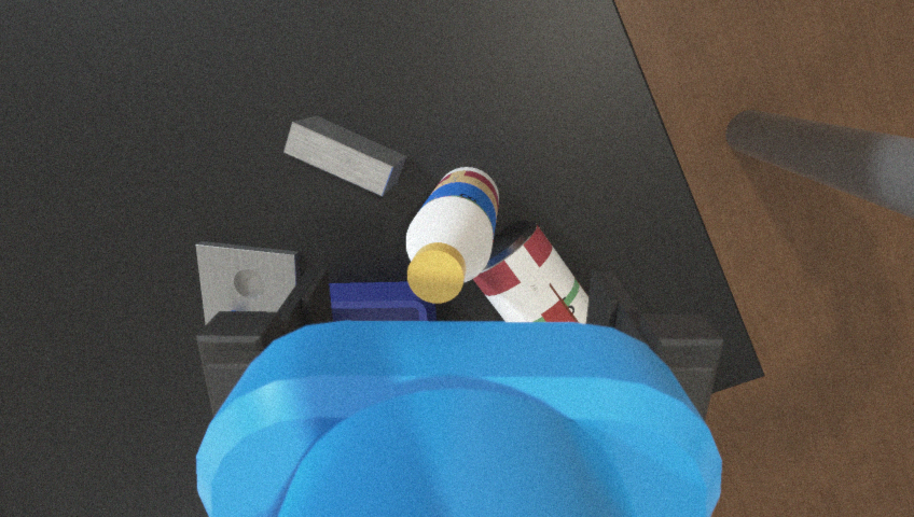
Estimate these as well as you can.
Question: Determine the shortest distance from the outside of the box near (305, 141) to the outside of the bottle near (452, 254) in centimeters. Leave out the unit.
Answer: 3.3

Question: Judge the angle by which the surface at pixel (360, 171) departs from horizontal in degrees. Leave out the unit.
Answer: 0

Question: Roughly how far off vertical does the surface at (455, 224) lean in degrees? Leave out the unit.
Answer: 22

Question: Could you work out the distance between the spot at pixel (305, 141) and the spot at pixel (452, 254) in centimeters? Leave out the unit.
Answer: 17.7

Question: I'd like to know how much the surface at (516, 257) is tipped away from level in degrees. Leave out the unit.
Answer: 21

